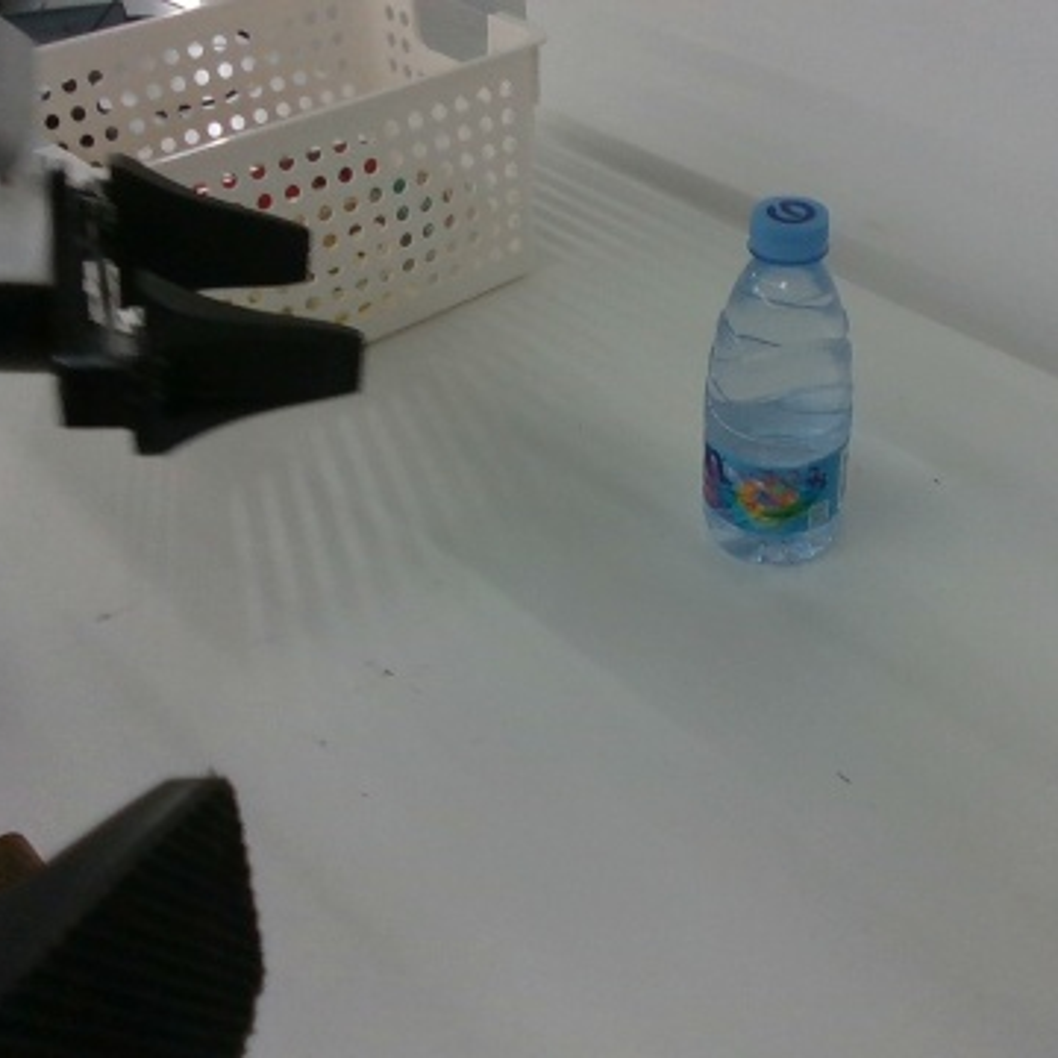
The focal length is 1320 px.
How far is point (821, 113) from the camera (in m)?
0.847
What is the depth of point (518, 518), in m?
0.634
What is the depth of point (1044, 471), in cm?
66.9
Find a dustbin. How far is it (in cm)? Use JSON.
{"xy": [383, 163], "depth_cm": 70.2}
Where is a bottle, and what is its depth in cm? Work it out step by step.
Pixel: (774, 398)
Opposite edges: (778, 198), (778, 562)
Size in pixels = 562 - 198 = 364 px
True size ≈ 16.4 cm
Distance = focal length × true size / size in pixels = 1320 × 16.4 / 364 = 59.5 cm
